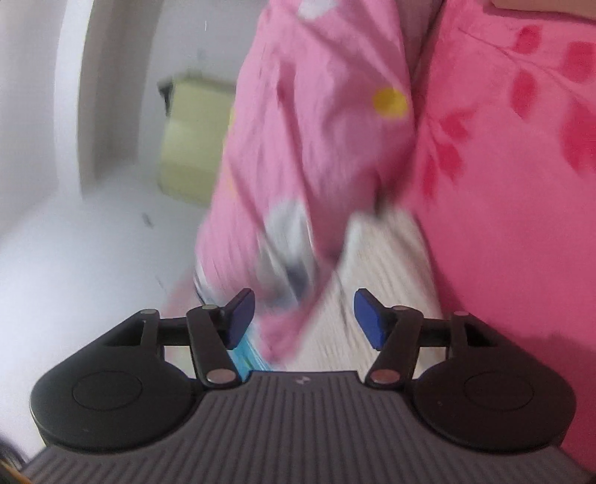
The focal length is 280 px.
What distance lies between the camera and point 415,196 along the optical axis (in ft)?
1.06

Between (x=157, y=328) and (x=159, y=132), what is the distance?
9.886 ft

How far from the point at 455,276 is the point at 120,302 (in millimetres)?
1893

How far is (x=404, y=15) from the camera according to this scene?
1.088 feet

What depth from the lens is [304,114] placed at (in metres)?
0.37

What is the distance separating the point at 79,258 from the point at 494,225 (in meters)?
2.26

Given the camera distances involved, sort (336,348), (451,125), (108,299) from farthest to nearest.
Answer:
(108,299) → (336,348) → (451,125)

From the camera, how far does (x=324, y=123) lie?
351 mm

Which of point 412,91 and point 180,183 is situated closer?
point 412,91

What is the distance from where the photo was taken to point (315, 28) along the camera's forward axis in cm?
35.9

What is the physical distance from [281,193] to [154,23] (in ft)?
8.96

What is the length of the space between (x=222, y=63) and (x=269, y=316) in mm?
2377

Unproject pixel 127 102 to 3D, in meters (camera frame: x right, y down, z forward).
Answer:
(-1.837, -1.360, 2.242)

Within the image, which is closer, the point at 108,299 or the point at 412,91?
the point at 412,91

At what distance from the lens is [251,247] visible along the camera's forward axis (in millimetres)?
465

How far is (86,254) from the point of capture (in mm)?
1605

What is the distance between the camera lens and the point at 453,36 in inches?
11.06

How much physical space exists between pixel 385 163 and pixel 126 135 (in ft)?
10.20

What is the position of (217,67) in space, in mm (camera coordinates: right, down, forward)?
(-781, -1508, 2142)

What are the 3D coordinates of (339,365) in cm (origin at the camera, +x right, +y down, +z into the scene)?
(4.7, 16.8, 31.9)

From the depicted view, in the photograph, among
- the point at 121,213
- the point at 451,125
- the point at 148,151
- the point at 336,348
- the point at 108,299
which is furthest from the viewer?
the point at 148,151

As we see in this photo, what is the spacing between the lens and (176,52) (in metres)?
2.00

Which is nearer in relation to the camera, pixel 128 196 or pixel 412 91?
pixel 412 91
